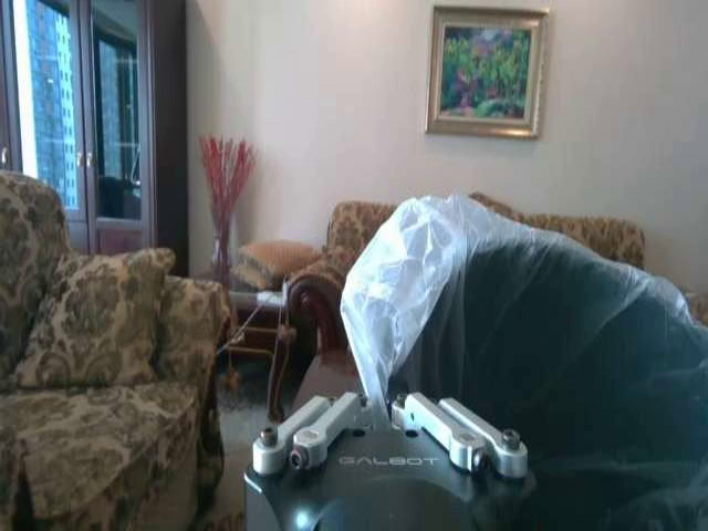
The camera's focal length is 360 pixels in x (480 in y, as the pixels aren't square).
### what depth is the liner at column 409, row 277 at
0.20 m

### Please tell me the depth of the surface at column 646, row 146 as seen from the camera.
2.50 m

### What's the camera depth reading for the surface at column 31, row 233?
1.29 m

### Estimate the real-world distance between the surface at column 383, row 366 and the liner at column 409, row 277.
0.04 m

